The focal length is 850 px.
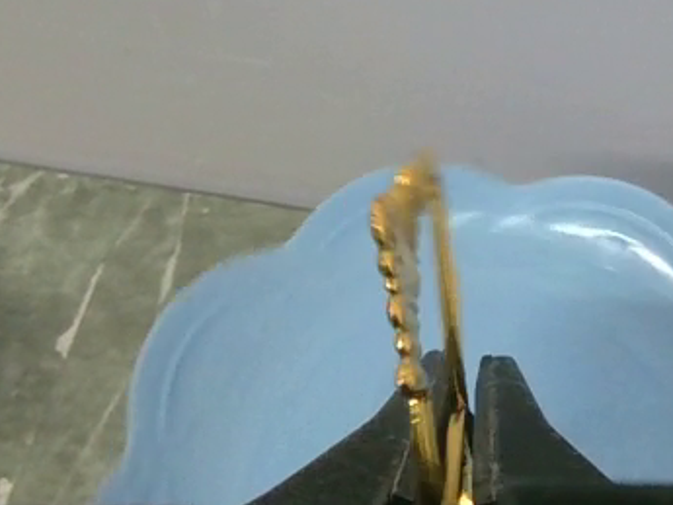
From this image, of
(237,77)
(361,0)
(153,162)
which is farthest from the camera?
(153,162)

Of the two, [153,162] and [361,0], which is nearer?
[361,0]

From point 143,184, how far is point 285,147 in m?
0.104

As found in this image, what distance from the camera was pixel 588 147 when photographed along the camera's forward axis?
0.343 meters

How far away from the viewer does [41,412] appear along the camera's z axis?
0.437m

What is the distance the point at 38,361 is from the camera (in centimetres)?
44.9

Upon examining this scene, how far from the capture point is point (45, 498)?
0.418 meters

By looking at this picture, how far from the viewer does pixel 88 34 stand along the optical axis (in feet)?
1.257

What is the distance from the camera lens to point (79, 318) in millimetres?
454

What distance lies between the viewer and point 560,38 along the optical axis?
0.293 meters

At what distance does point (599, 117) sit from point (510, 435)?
25.0cm

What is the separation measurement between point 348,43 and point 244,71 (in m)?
0.057

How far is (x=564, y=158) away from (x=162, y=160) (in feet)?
0.698

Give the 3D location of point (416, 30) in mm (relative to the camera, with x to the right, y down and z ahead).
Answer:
(30, -82, 314)

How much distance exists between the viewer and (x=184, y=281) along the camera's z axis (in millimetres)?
451

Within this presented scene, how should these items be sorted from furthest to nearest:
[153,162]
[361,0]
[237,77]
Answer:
[153,162] → [237,77] → [361,0]

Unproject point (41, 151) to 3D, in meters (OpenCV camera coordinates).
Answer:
(-0.153, -0.054, 0.491)

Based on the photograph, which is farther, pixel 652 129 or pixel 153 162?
pixel 153 162

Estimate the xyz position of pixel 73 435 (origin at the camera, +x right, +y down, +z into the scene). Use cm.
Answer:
(-12.1, 8.7, 42.9)

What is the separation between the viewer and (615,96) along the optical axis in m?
0.310

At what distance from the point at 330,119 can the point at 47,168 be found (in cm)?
19.3

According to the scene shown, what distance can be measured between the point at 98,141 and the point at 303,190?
0.354ft
